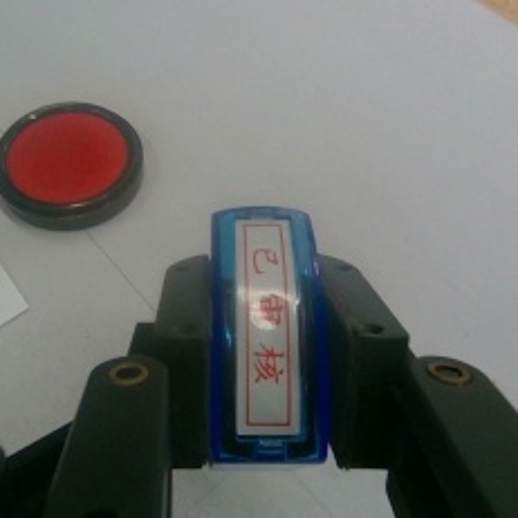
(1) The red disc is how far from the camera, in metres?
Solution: 0.226
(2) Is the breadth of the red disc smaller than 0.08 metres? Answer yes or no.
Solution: Yes.
